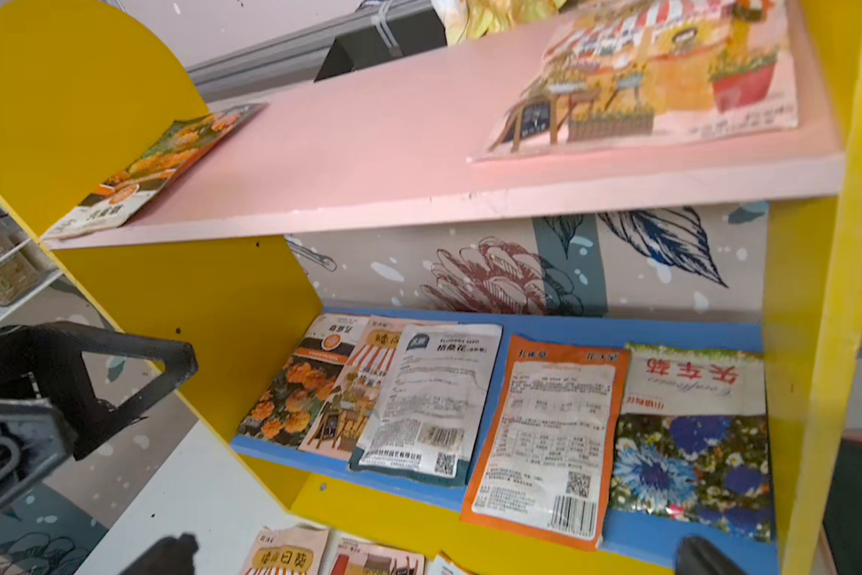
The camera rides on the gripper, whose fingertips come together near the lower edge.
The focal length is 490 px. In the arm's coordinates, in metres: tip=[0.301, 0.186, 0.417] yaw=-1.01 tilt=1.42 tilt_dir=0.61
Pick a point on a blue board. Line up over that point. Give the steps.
Blue board: at (640, 535)
Going straight down, the gripper lands: below the picture
Offset right in the picture ≈ 0.068 m
Offset up in the picture ≈ 0.126 m
Picture right, in the arm's axes = (cos(yaw), sin(yaw)) = (cos(-1.01), sin(-1.01)) = (0.532, -0.847)
Picture up, in the arm's axes = (-sin(yaw), cos(yaw)) = (0.847, 0.532)
Move = offset right × picture right + offset up × picture up = 0.068 × (0.532, -0.847) + 0.126 × (0.847, 0.532) = (0.143, 0.009) m
Goal = tip + move = (0.301, 0.186) + (0.143, 0.009) = (0.444, 0.195) m
Distance to move = √(0.143² + 0.009²) = 0.143 m
Lined up before moving (within 0.02 m)? 0.143 ≥ 0.02, so no
